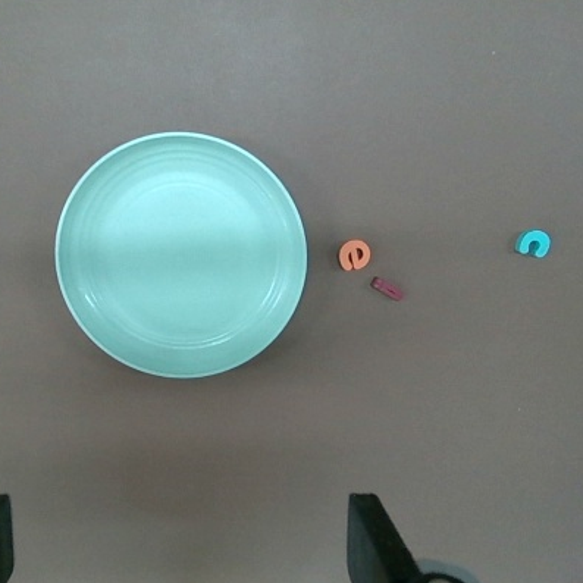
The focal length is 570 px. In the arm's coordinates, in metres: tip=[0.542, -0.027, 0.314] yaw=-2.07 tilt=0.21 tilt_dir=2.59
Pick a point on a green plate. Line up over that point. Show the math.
Green plate: at (181, 248)
Spot straight below the gripper: (209, 254)
Error right in the image ~ -0.023 m
Error up in the image ~ 0.005 m
Image right, in the arm's axes = (cos(yaw), sin(yaw)) = (cos(-2.07), sin(-2.07)) = (-0.479, -0.878)
Image up, in the arm's axes = (-sin(yaw), cos(yaw)) = (0.878, -0.479)
Move = error right * image right + error up * image up = -0.023 * (-0.479, -0.878) + 0.005 * (0.878, -0.479) = (0.015, 0.018) m
Target = tip + move = (0.542, -0.027) + (0.015, 0.018) = (0.557, -0.009) m
Distance to move = sqrt(0.015**2 + 0.018**2) = 0.023 m
Lined up already (within 0.02 m)? 0.023 >= 0.02, so no
